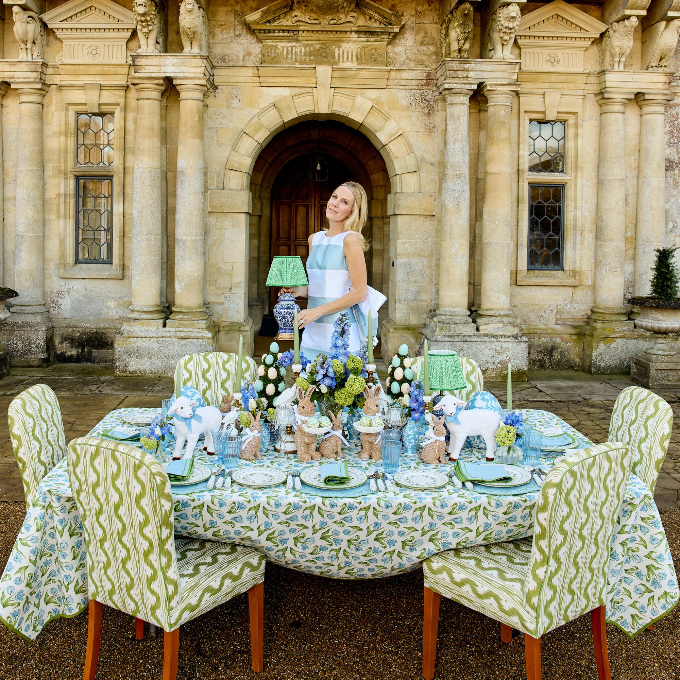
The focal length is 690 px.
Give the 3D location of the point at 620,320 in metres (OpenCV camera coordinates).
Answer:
(3.45, -0.24, 8.48)

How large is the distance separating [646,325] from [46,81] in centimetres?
772

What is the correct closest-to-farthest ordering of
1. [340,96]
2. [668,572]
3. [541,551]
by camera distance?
[541,551]
[668,572]
[340,96]

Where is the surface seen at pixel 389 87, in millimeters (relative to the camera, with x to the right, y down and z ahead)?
(593, -3000, 8203)

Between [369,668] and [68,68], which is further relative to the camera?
[68,68]

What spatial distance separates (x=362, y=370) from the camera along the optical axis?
337 centimetres

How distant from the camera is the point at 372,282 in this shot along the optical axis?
413 inches

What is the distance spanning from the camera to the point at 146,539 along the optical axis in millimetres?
2484

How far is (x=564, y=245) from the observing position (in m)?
8.68

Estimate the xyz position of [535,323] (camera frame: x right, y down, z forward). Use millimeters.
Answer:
(2466, -212, 8688)

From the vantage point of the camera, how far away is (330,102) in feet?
26.7

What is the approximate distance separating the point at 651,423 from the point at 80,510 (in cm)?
255

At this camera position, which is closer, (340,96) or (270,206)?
(340,96)

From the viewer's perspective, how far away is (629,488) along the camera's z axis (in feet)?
9.60

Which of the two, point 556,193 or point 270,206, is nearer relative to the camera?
point 556,193

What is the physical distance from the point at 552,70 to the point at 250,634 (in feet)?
25.0

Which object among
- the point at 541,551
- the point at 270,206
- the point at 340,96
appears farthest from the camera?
the point at 270,206

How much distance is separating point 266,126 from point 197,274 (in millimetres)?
1943

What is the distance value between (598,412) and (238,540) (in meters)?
4.88

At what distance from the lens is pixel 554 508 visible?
2402 millimetres

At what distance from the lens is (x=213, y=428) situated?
321cm

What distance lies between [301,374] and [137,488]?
1.06 m

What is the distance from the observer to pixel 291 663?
9.30 feet
